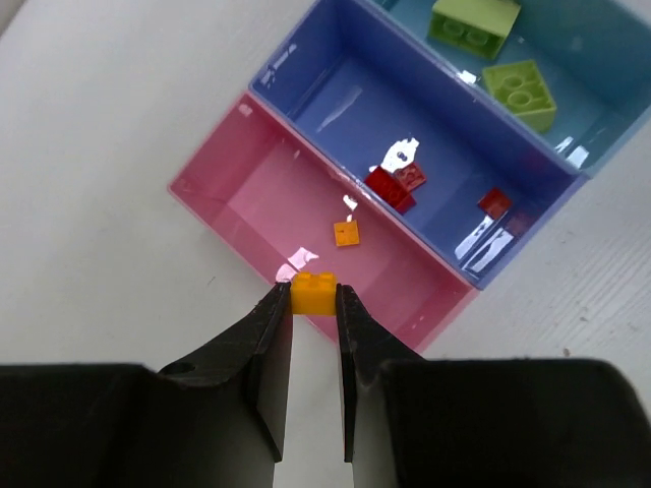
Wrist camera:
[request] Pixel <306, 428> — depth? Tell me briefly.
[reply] About 291 mm from the camera.
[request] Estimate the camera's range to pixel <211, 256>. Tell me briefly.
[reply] Somewhere near 301 mm.
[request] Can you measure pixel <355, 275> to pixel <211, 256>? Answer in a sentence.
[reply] It comes to 111 mm.
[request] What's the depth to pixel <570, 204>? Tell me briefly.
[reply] Roughly 259 mm.
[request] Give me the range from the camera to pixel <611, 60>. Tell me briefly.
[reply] 220 mm or so.
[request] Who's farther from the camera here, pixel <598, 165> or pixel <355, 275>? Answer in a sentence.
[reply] Pixel <355, 275>, it's more distant.
